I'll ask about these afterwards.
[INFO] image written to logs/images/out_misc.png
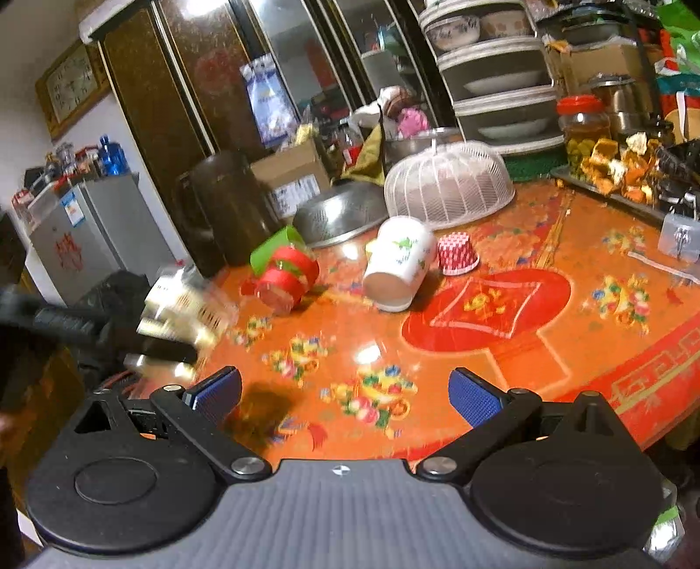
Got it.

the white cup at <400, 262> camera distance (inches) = 11.9
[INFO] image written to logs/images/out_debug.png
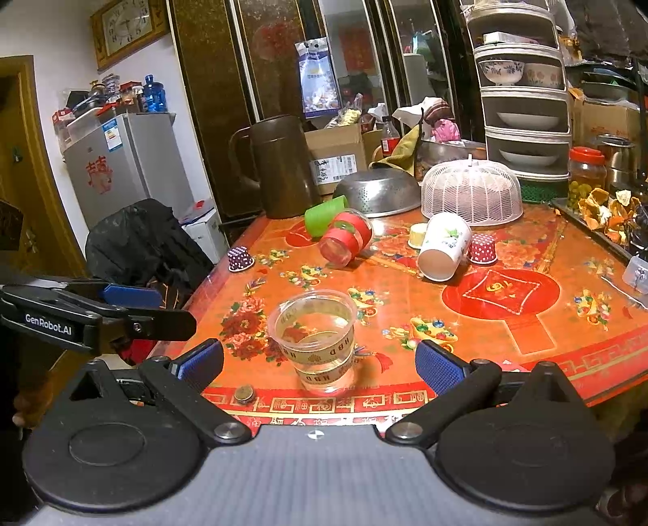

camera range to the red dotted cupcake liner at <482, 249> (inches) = 15.2
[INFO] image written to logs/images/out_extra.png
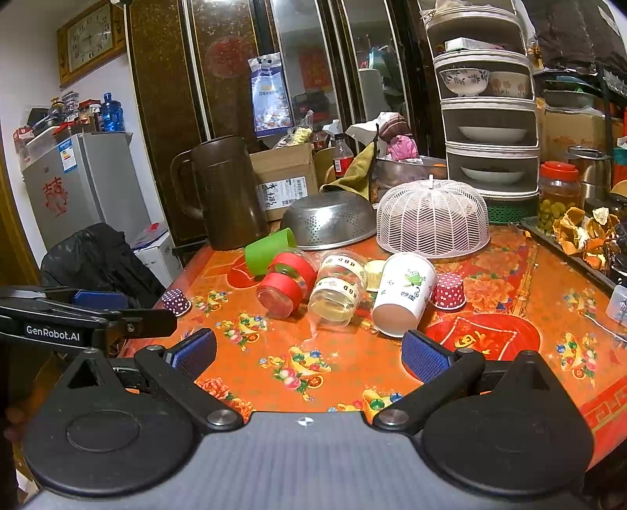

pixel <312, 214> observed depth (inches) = 23.8
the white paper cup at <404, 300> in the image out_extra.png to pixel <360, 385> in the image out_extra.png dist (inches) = 3.8
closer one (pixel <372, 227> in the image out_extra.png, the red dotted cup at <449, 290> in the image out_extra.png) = red dotted cup at <449, 290> in the image out_extra.png
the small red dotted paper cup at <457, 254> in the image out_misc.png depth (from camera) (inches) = 13.1
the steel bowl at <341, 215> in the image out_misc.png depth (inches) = 23.8
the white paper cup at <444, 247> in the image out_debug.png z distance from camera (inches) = 13.9
